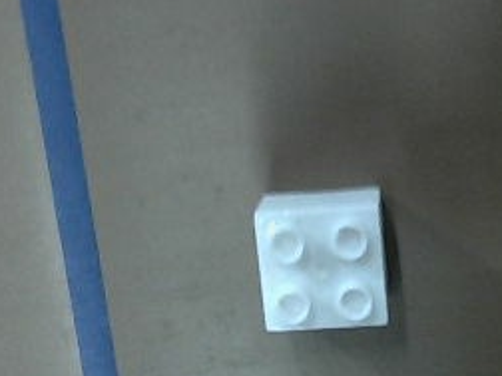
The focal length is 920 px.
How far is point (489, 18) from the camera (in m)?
0.237
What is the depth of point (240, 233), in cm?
25.3
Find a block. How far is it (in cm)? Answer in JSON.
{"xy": [327, 261], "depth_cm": 23.4}
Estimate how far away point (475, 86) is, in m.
0.241
